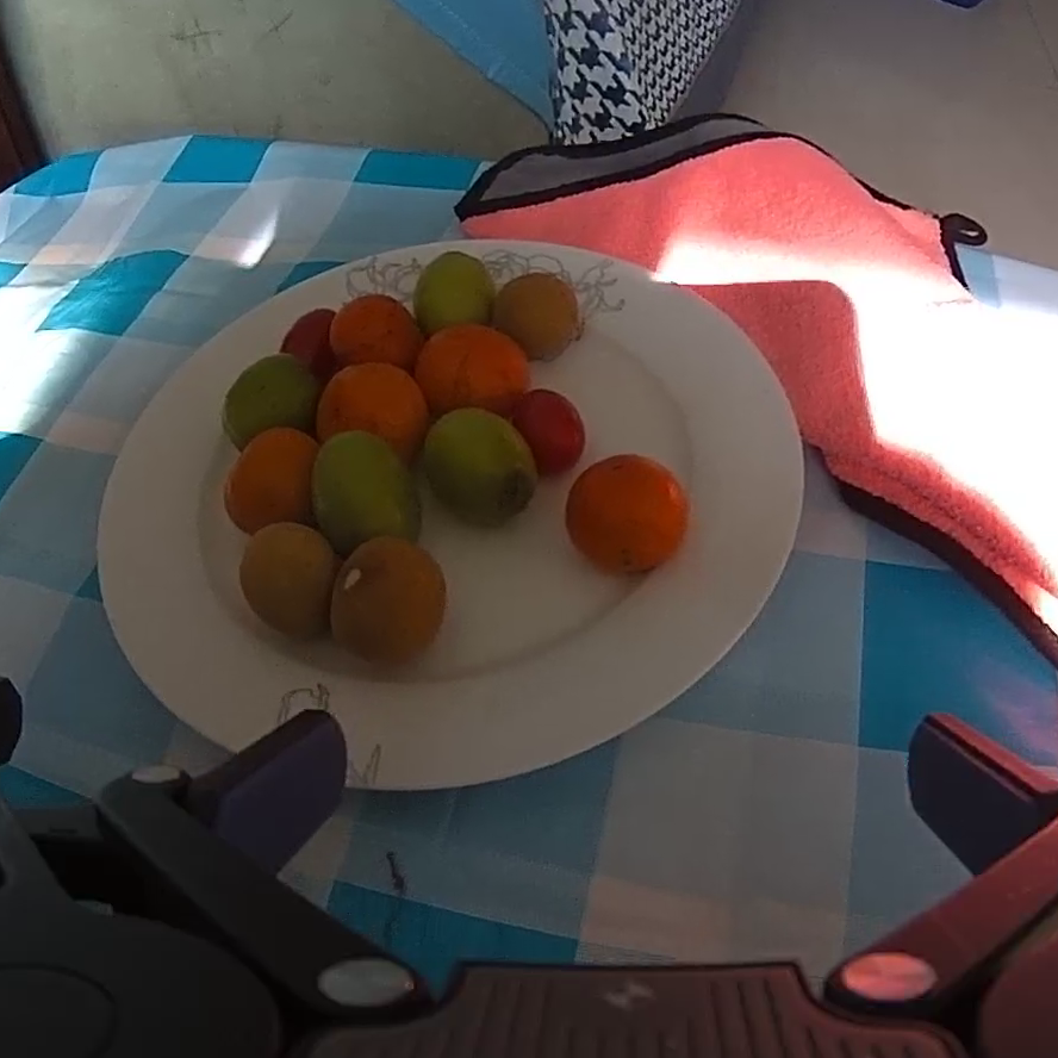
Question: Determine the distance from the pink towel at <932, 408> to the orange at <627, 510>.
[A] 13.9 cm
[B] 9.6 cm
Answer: B

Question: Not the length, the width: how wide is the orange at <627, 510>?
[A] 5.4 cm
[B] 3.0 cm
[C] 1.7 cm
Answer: B

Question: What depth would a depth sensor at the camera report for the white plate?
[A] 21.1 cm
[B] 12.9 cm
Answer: A

